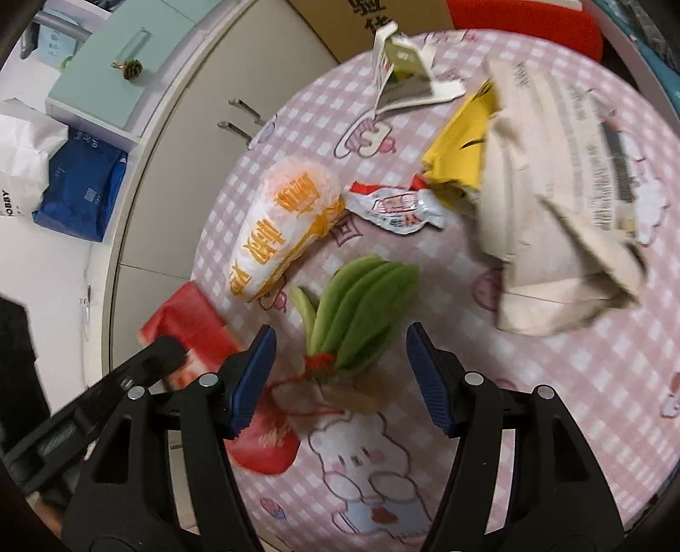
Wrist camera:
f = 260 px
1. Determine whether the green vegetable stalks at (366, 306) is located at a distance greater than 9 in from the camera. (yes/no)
no
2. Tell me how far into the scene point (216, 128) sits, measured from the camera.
18.6 in
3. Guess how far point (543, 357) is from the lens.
4.2 in
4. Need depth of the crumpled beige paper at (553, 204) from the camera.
3.5 in
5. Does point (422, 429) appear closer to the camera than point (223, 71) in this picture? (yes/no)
yes
